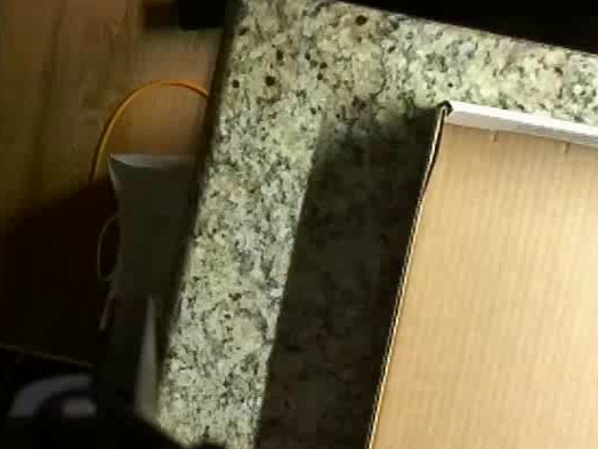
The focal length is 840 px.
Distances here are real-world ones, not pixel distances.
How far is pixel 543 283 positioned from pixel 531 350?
4.3cm

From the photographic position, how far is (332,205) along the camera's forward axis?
527 millimetres

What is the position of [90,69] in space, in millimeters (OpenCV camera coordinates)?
(-346, -258, 1373)

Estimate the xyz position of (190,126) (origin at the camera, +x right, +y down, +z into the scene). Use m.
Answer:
(-0.183, -0.164, 1.396)

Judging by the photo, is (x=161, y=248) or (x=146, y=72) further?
(x=146, y=72)

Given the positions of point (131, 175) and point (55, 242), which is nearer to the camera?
point (131, 175)

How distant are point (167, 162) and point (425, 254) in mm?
584

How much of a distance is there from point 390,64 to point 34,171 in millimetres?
986

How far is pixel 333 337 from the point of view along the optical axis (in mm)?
533

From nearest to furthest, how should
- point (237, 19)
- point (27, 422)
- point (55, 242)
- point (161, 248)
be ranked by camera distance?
point (27, 422) → point (237, 19) → point (161, 248) → point (55, 242)

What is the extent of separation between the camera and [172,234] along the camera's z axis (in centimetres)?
99.5

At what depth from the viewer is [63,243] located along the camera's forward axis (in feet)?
4.530

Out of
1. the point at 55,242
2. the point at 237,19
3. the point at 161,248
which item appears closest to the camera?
the point at 237,19

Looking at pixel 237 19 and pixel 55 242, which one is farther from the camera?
pixel 55 242

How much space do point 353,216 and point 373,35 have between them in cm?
11.1

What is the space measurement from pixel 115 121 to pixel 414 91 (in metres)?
0.941

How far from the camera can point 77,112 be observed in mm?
1375

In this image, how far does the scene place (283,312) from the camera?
530 mm

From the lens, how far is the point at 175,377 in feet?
1.741

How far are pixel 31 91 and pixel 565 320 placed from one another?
106.4 cm

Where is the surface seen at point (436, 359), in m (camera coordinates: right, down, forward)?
(0.087, 0.086, 0.540)

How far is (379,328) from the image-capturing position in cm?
53.4

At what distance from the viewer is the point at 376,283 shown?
53.2cm
